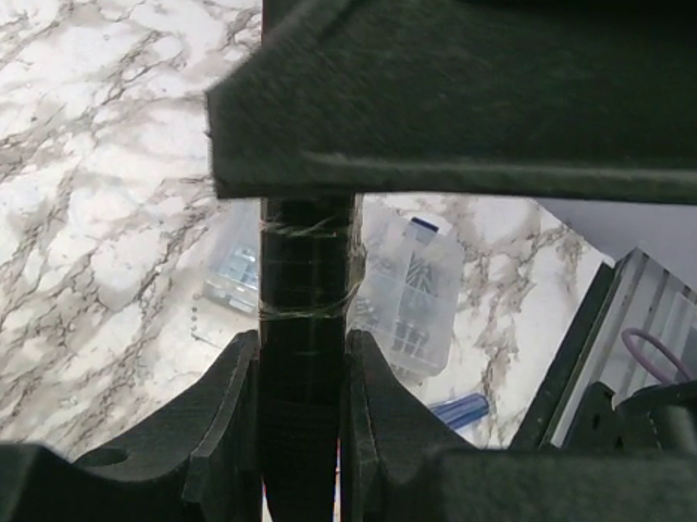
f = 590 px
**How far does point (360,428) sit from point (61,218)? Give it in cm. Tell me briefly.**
Point (61,218) and point (360,428) are 43.7 centimetres apart.

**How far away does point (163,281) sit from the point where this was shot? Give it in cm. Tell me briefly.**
Point (163,281) has a depth from the camera of 45.7 centimetres.

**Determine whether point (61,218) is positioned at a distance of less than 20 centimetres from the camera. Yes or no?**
no

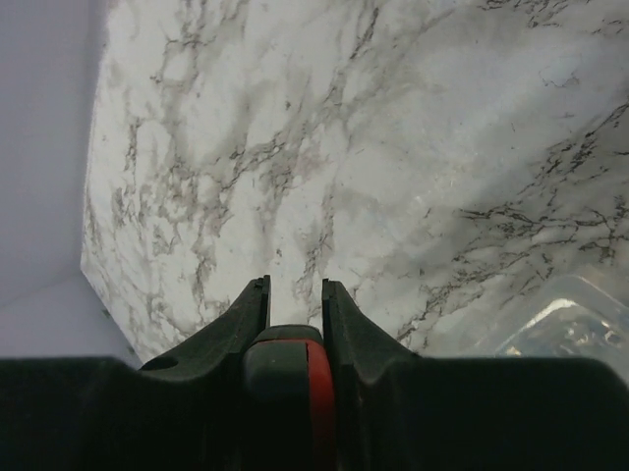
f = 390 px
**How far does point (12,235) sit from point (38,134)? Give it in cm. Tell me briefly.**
Point (38,134) and point (12,235) are 23.8 centimetres apart.

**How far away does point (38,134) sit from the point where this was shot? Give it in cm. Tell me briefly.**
Point (38,134) has a depth from the camera of 46.5 centimetres.

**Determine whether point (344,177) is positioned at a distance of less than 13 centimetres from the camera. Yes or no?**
no

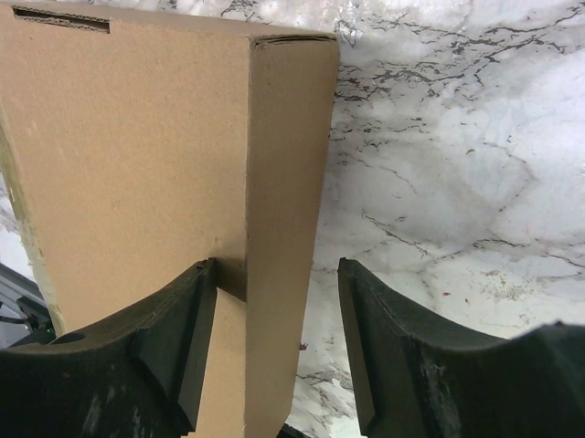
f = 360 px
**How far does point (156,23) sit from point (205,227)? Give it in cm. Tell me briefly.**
Point (205,227) and point (156,23) are 7.5 centimetres apart.

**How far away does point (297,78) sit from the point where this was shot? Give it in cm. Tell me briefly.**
Point (297,78) has a depth from the camera of 12.8 centimetres.

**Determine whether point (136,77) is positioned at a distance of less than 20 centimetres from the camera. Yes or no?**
yes

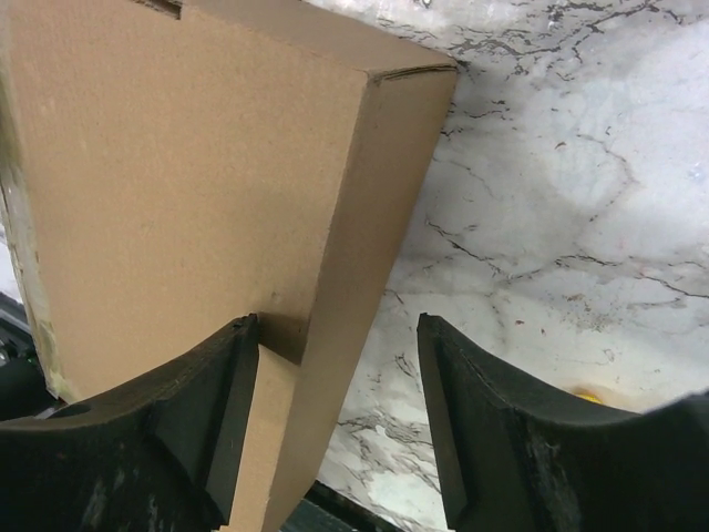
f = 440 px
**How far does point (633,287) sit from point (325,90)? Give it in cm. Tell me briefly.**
Point (325,90) and point (633,287) are 11.8 centimetres apart.

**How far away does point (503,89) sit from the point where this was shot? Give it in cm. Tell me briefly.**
Point (503,89) has a depth from the camera of 14.0 centimetres.

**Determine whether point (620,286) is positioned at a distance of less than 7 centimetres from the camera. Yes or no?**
no

